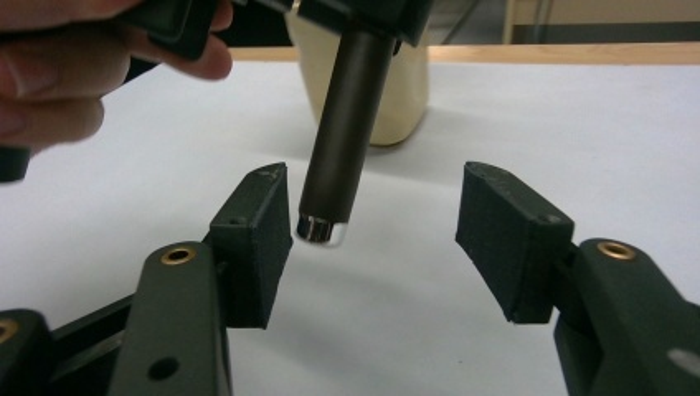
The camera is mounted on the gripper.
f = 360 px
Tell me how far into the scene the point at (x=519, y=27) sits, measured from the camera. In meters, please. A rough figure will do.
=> 1.31 m
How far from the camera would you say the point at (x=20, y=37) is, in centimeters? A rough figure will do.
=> 11 cm
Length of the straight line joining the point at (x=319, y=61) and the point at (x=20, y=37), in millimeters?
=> 168 mm
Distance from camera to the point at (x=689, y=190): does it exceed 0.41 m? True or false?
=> False
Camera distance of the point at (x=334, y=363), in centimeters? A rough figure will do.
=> 16 cm
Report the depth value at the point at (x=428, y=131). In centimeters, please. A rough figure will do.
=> 29 cm
